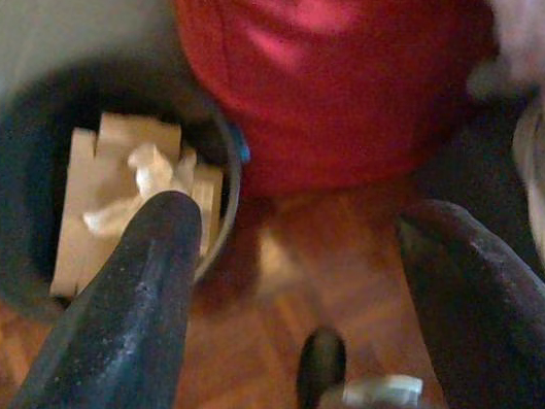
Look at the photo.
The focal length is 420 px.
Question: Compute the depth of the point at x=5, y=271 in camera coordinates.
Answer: I'd say 17.9 inches.

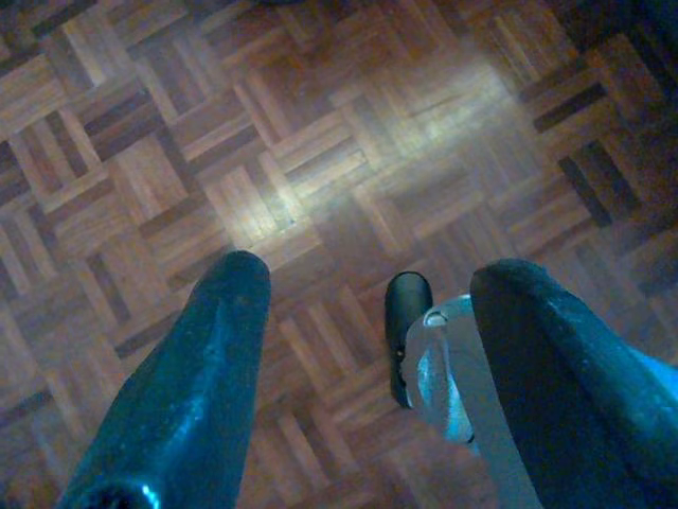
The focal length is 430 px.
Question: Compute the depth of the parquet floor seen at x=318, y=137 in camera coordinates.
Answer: I'd say 27.1 inches.

